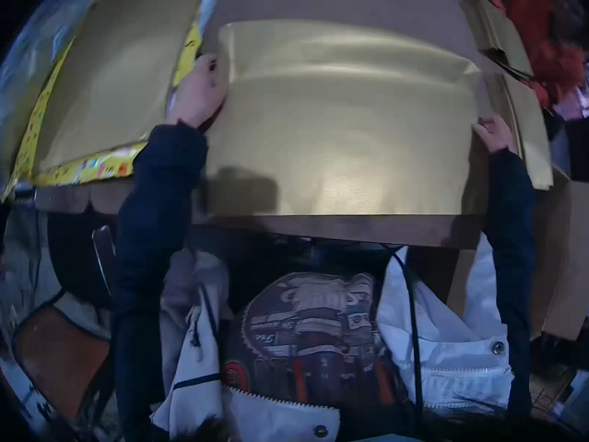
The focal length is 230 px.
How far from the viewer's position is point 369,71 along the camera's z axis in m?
0.307

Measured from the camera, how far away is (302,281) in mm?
280

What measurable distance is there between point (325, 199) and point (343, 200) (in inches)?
1.08

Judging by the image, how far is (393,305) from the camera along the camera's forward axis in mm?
211

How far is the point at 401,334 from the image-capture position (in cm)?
16.6

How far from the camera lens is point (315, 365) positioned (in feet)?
0.520

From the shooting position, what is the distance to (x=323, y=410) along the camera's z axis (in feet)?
0.411

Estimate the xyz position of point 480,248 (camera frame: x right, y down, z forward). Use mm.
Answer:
(291, 44, 264)

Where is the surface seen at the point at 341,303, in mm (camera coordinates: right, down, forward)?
(46, 82, 211)

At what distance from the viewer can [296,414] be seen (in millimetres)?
123

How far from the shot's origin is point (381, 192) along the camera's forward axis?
0.325 m

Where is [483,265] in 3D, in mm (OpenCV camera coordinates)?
(275, 65, 240)

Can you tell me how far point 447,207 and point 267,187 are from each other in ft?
0.979

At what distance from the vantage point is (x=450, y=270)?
482 mm

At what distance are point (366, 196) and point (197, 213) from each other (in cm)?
25.8
